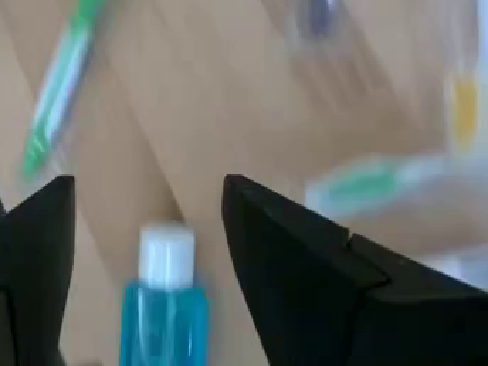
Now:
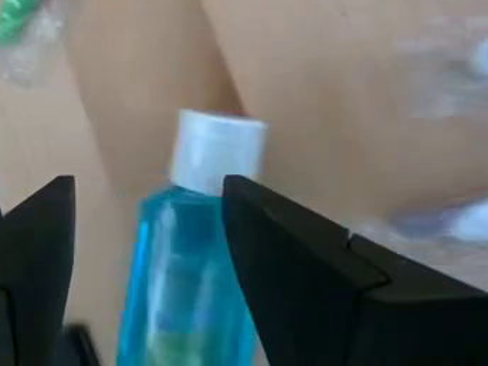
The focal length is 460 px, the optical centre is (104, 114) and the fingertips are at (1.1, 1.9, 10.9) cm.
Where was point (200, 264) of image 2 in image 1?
[161, 330]
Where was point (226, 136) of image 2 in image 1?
[170, 249]
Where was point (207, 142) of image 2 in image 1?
[159, 253]
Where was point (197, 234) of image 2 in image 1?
[157, 311]
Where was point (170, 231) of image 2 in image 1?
[142, 310]
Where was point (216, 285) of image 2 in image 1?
[174, 342]
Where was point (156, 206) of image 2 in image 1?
[135, 289]
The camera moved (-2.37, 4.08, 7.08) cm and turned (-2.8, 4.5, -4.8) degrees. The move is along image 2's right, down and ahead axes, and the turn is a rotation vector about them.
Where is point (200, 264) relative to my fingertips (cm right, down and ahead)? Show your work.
In image 1: (161, 330)
Lens distortion: small
With the camera's turn undone = (161, 330) rotated by (2.8, -4.5, 4.8) degrees = (107, 305)
Disparity in x = 107 − 200 = -93 px
Pixels from centre = 107 − 104 = 3 px
Depth = (focal length × move right − pixels from centre × move ahead) / disparity = (460 × (-2.37) − 3 × 7.08) / (-93) = (-1090.2 − 21.24) / (-93) = -1111.44 / (-93) = 12.0 cm
Right of the camera = (x − centre x) × depth / focal length = (200 − 104) × 12.0 / 460 = 2.5 cm
Down from the camera = (y − centre y) × depth / focal length = (264 − 114) × 12.0 / 460 = 3.9 cm
From the fingertips = (right, down, depth) − fingertips = (2.5, 3.9, 12.0) − (1.1, 1.9, 10.9) = (1.4, 2.0, 1.1) cm
Would the fingertips close on that exact spot? no
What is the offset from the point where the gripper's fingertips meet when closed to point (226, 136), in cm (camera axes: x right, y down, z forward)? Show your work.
In image 1: (170, 249)
Lens distortion: small
With the camera's turn undone = (170, 249) rotated by (2.8, -4.5, 4.8) degrees = (123, 227)
Disparity in x = 123 − 226 = -103 px
Pixels from centre = 123 − 104 = 19 px
Depth = (focal length × move right − pixels from centre × move ahead) / disparity = (460 × (-2.37) − 19 × 7.08) / (-103) = (-1090.2 − 134.52) / (-103) = -1224.72 / (-103) = 11.9 cm
Right of the camera = (x − centre x) × depth / focal length = (226 − 104) × 11.9 / 460 = 3.2 cm
Down from the camera = (y − centre y) × depth / focal length = (136 − 114) × 11.9 / 460 = 0.6 cm
From the fingertips = (right, down, depth) − fingertips = (3.2, 0.6, 11.9) − (1.1, 1.9, 10.9) = (2.1, -1.3, 1.0) cm
Would the fingertips close on that exact spot? maybe
